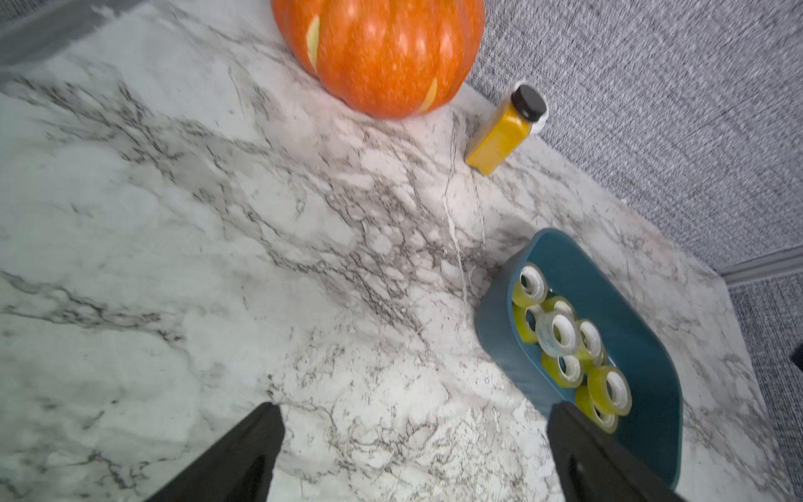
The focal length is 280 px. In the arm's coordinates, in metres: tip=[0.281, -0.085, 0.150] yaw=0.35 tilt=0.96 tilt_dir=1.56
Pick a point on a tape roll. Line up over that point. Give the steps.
Tape roll: pixel (609, 389)
Where the gripper would land: (324, 397)
Gap right in the picture ≈ 0.312 m
Gap up in the picture ≈ 0.002 m
Picture right, in the arm's axes = (cos(yaw), sin(yaw)) = (cos(0.35), sin(0.35)) = (0.939, 0.343)
Picture up, in the arm's axes = (-sin(yaw), cos(yaw)) = (-0.343, 0.939)
Move = gap right * picture right + gap up * picture up = 0.312 * (0.939, 0.343) + 0.002 * (-0.343, 0.939) = (0.292, 0.109) m
Target = tip + move = (0.281, -0.085) + (0.292, 0.109) = (0.573, 0.024) m
Distance to move = sqrt(0.292^2 + 0.109^2) = 0.312 m
Lined up to begin with (within 0.02 m)? 0.312 >= 0.02, so no
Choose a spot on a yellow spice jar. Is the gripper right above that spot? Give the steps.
Yellow spice jar: pixel (520, 112)
Where the gripper would land: (324, 397)
Gap right in the picture ≈ 0.166 m
Gap up in the picture ≈ 0.271 m
Picture right, in the arm's axes = (cos(yaw), sin(yaw)) = (cos(0.35), sin(0.35)) = (0.939, 0.343)
Picture up, in the arm's axes = (-sin(yaw), cos(yaw)) = (-0.343, 0.939)
Move = gap right * picture right + gap up * picture up = 0.166 * (0.939, 0.343) + 0.271 * (-0.343, 0.939) = (0.063, 0.311) m
Target = tip + move = (0.281, -0.085) + (0.063, 0.311) = (0.344, 0.226) m
Distance to move = sqrt(0.063^2 + 0.311^2) = 0.317 m
Lined up (within 0.02 m)? 0.317 >= 0.02, so no
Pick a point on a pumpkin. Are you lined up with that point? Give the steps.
Pumpkin: pixel (389, 55)
Where the gripper would land: (324, 397)
Gap right in the picture ≈ 0.010 m
Gap up in the picture ≈ 0.260 m
Picture right, in the arm's axes = (cos(yaw), sin(yaw)) = (cos(0.35), sin(0.35)) = (0.939, 0.343)
Picture up, in the arm's axes = (-sin(yaw), cos(yaw)) = (-0.343, 0.939)
Move = gap right * picture right + gap up * picture up = 0.010 * (0.939, 0.343) + 0.260 * (-0.343, 0.939) = (-0.080, 0.248) m
Target = tip + move = (0.281, -0.085) + (-0.080, 0.248) = (0.201, 0.163) m
Distance to move = sqrt((-0.080)^2 + 0.248^2) = 0.261 m
Lined up (within 0.02 m)? 0.261 >= 0.02, so no
